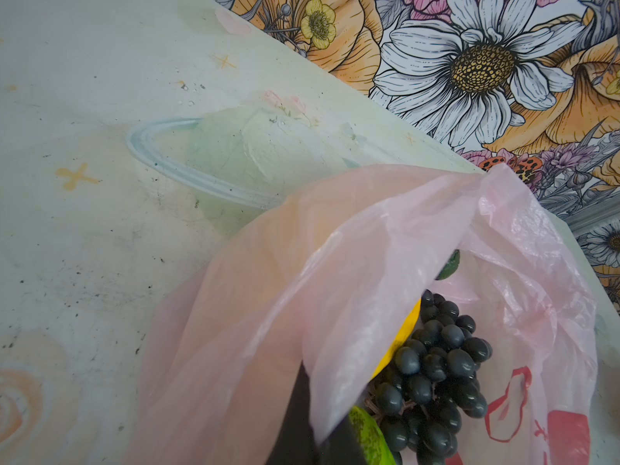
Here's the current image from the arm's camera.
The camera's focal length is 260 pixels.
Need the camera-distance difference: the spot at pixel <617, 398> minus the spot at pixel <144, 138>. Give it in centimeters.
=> 17.2 centimeters
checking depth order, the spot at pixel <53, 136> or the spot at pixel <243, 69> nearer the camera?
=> The spot at pixel <53, 136>
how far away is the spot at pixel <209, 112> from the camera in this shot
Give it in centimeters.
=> 27.5 centimeters
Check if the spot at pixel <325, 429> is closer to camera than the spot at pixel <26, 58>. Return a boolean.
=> True
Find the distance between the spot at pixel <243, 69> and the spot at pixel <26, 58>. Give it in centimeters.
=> 20.1 centimeters
